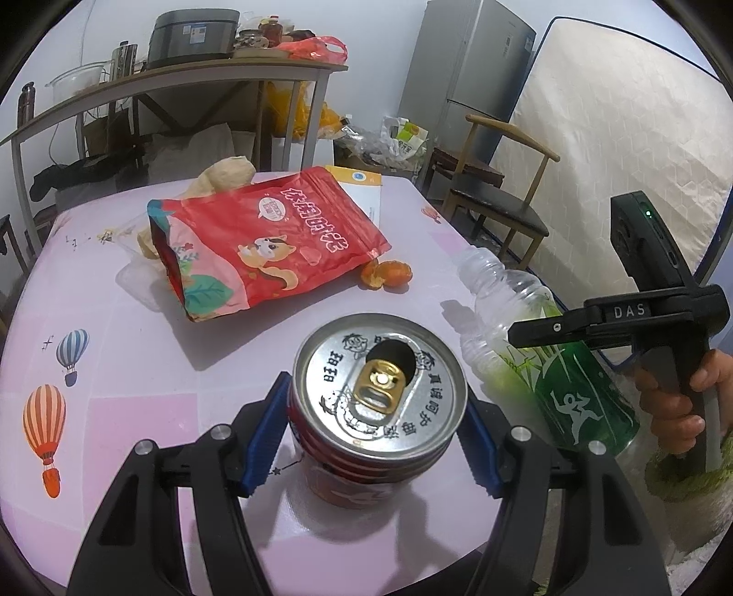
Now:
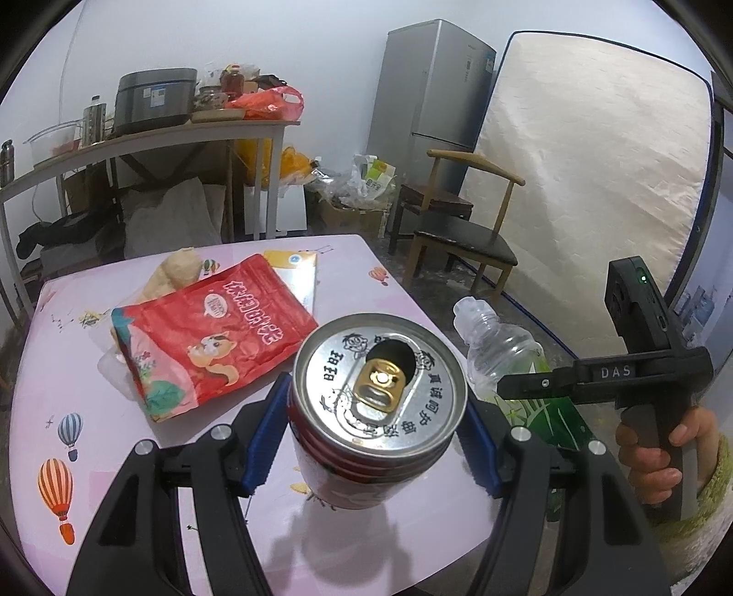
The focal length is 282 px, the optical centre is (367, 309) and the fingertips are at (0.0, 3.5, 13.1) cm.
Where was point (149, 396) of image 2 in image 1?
[187, 291]
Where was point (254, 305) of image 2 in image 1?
[316, 212]
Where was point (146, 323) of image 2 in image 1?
[189, 218]
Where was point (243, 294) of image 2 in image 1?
[302, 201]
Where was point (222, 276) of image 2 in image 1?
[279, 182]
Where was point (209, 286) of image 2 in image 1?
[264, 190]
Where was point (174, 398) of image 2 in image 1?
[219, 296]
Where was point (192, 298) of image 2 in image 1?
[244, 200]
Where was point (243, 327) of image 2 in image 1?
[303, 233]
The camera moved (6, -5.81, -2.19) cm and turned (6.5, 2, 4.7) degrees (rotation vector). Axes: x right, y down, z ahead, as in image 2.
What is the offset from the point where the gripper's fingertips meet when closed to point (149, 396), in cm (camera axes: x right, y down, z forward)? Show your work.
Match in image 1: (187, 291)
Lens distortion: too large to triangulate
Estimated depth ≈ 17.6 cm
Right of the camera ≈ -18.3 cm
Down from the camera ≈ 7.4 cm
From the fingertips = (right, down, depth) - fingertips = (-18.3, 7.4, 17.6) - (0.0, 3.5, 13.1) = (-18.3, 3.9, 4.5) cm
Between the fingers? no
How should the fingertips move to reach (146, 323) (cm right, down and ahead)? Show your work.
Match in image 1: (189, 218)
Lens distortion: too large to triangulate
Estimated depth ≈ 22.4 cm
Right of the camera ≈ -22.6 cm
Down from the camera ≈ 1.5 cm
From the fingertips = (right, down, depth) - fingertips = (-22.6, 1.5, 22.4) - (0.0, 3.5, 13.1) = (-22.6, -2.0, 9.3) cm
Between the fingers? no
